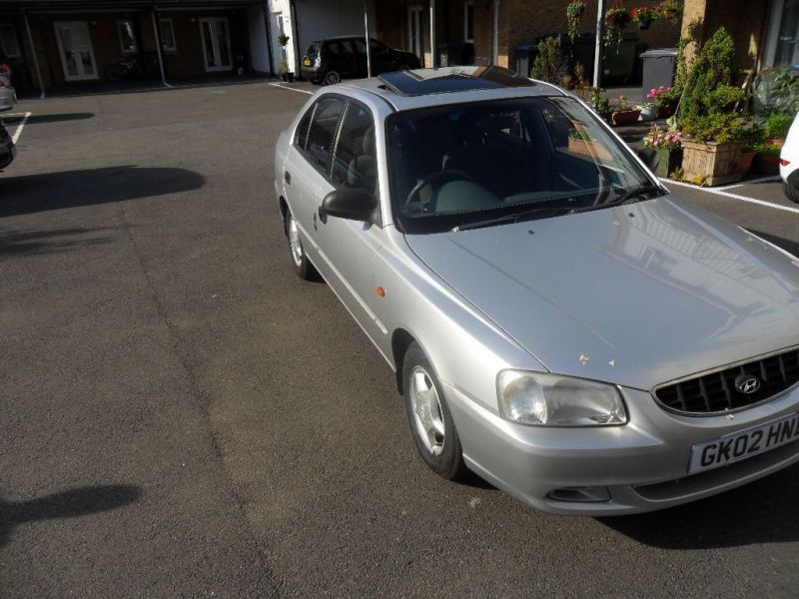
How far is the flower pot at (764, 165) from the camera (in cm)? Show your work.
Edges: (753, 164), (779, 164)
True span ≈ 32.3 cm
Span in the image = 779 − 753 = 26 px
Focal length ≈ 680 px
Depth = focal length × true span ÷ span in the image = 680 × 32.3 ÷ 26 = 844.8 cm
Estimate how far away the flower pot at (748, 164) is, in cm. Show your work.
Edges: (749, 151), (741, 178)
True span ≈ 34.2 cm
Span in the image = √((749 − 741)² + (178 − 151)²) = 28 px
Depth = focal length × true span ÷ span in the image = 680 × 34.2 ÷ 28 = 830.6 cm
